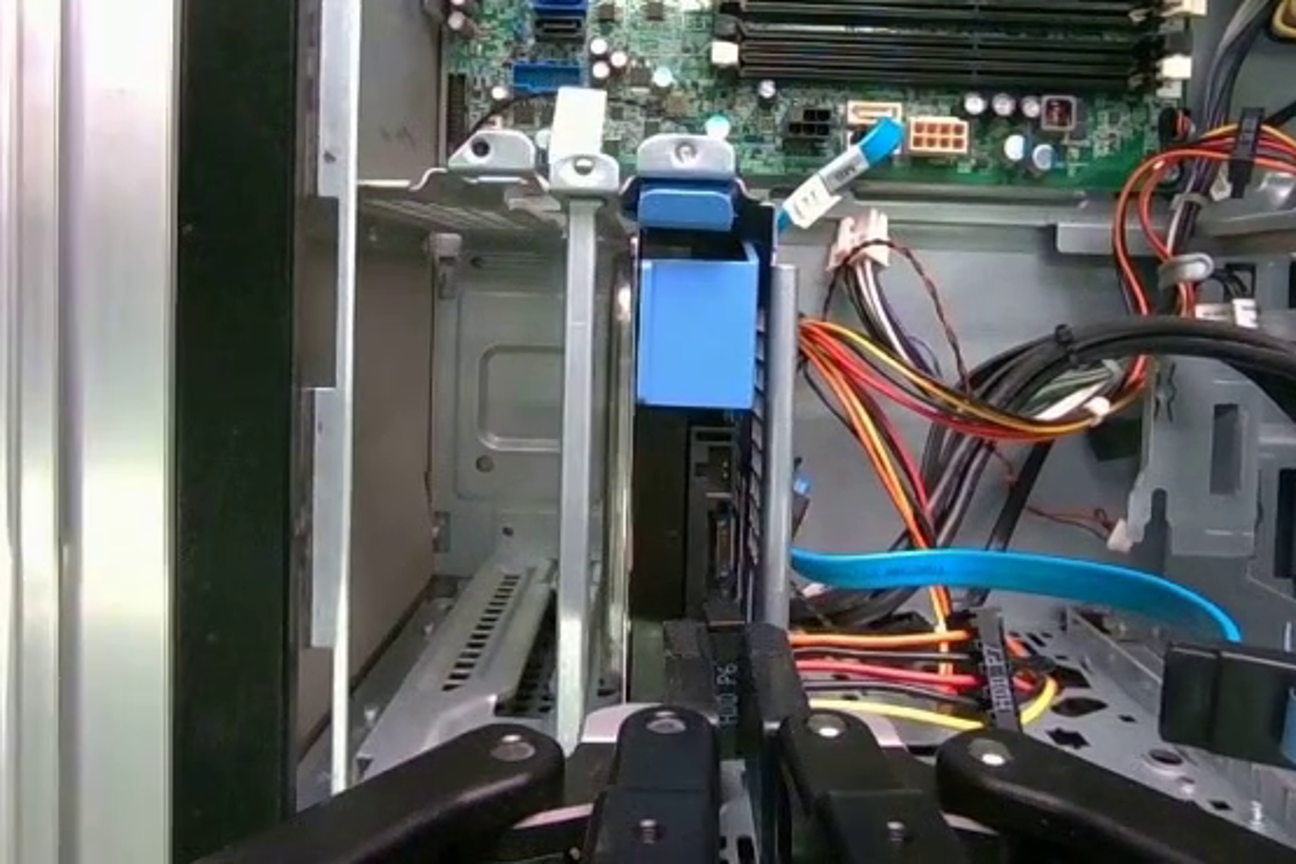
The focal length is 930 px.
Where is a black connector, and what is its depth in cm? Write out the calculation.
Position in the image: (1227, 690)
Opposite edges: (1227, 756), (1243, 647)
Span in the image = √((1243 - 1227)² + (756 - 647)²) = 110 px
True span ≈ 1.5 cm
Depth = focal length · true span / span in the image = 930 · 1.5 / 110 = 12.7 cm
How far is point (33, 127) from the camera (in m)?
0.319
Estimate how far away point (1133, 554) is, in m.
0.316
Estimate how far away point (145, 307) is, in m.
0.322
